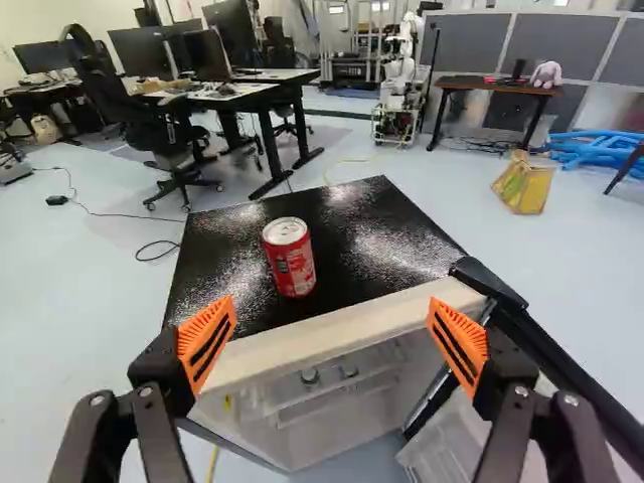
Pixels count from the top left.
1. How far is the point at [163, 103] from where the picture was taken? [metres] Number only.
1.49
2. Depth check: which is nearer the camera, the point at [495, 86] or the point at [151, 394]?
point at [151, 394]
3. How far off is the point at [249, 158] from whoever took this picture? [metres] Number only.
2.83
4. What's the camera depth reading for the point at [555, 280]? [metres] Number only.
1.33
5. i need the depth for the point at [441, 181]
[metres] Number only.
2.22
6. I'd like the distance from the camera to the point at [265, 75]. [metres] Number only.
1.91
